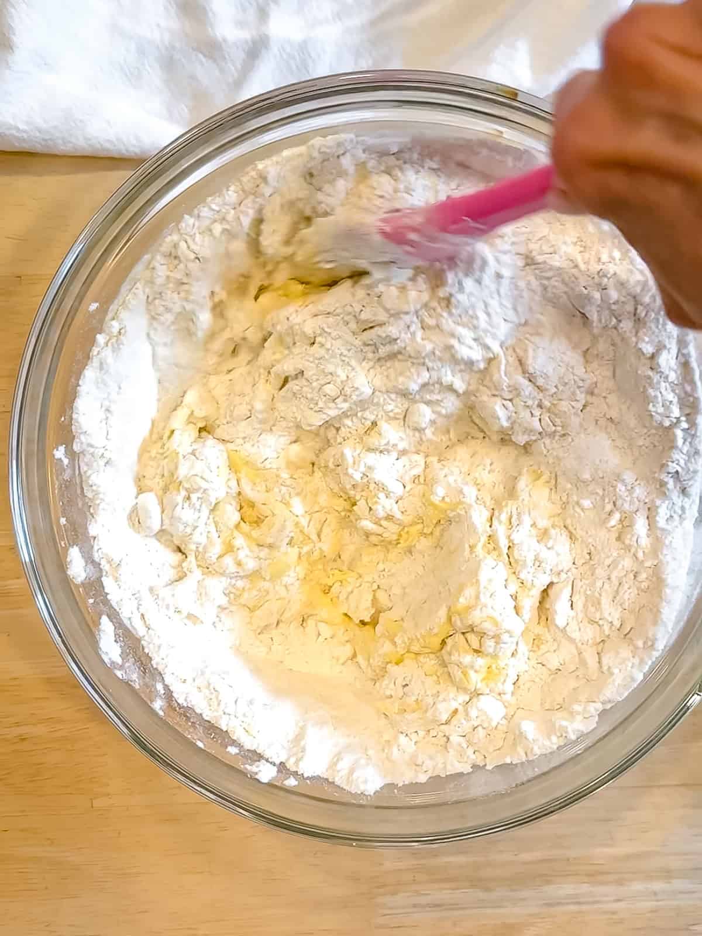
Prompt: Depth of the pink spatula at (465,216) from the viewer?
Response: Around 43.0 cm.

